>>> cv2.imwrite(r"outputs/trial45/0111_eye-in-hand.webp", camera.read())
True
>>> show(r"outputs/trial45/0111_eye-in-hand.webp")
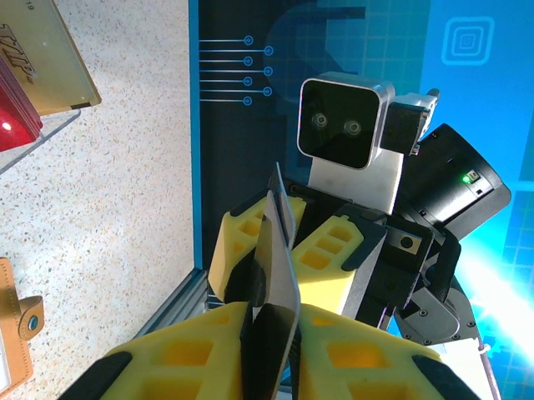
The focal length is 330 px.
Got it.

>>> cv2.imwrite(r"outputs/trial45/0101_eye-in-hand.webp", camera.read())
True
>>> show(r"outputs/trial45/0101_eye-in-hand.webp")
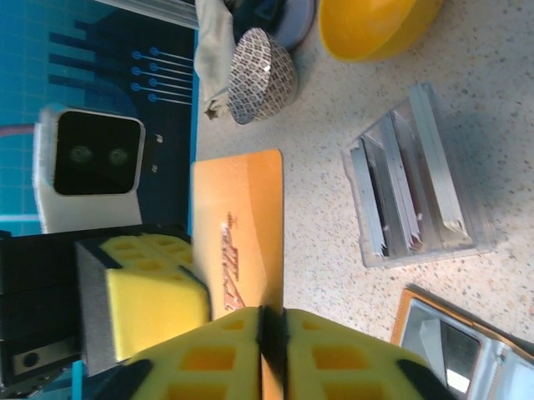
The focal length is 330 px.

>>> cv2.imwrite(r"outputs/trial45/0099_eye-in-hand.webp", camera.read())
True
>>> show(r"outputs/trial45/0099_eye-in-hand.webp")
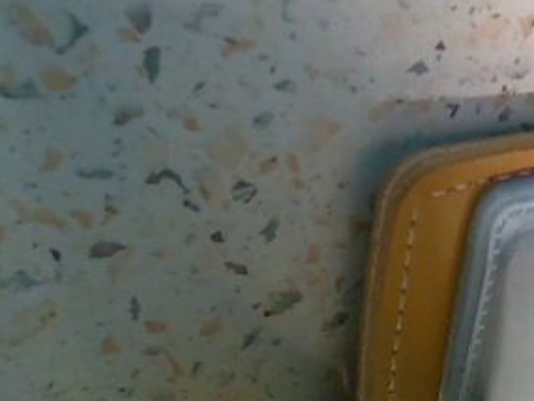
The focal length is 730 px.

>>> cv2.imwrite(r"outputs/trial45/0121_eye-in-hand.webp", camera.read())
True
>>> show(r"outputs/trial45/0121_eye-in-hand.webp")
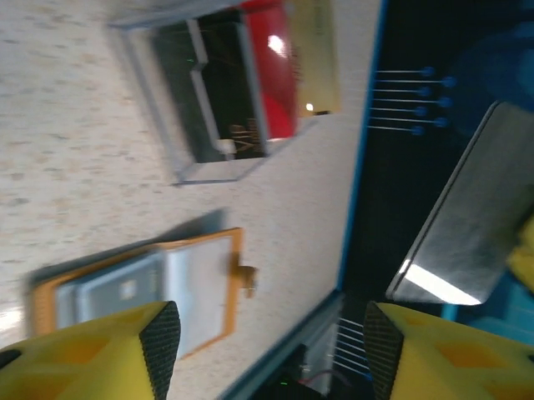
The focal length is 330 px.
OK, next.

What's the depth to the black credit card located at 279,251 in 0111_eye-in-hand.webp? Approximately 8cm
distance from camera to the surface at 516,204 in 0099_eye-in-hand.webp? Approximately 7cm
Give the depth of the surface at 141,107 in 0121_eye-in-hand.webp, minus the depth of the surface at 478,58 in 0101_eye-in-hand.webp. -3cm
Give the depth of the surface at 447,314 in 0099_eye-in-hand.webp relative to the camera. Approximately 8cm
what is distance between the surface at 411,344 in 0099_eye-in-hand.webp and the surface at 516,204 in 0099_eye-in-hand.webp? Approximately 2cm
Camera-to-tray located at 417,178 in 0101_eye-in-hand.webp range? Approximately 22cm
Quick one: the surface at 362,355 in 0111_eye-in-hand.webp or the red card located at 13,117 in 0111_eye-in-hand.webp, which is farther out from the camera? The red card located at 13,117 in 0111_eye-in-hand.webp
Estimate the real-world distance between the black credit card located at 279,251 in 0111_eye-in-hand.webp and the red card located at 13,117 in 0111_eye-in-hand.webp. Approximately 19cm
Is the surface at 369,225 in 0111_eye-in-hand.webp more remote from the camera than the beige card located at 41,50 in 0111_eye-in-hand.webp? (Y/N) N
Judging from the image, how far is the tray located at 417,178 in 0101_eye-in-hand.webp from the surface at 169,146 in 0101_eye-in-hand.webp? Approximately 70cm
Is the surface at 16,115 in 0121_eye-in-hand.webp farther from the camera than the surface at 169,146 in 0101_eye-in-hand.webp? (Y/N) N
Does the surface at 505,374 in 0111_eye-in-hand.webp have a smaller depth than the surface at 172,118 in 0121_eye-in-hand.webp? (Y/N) N
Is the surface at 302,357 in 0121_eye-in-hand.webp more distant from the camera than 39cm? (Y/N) Y
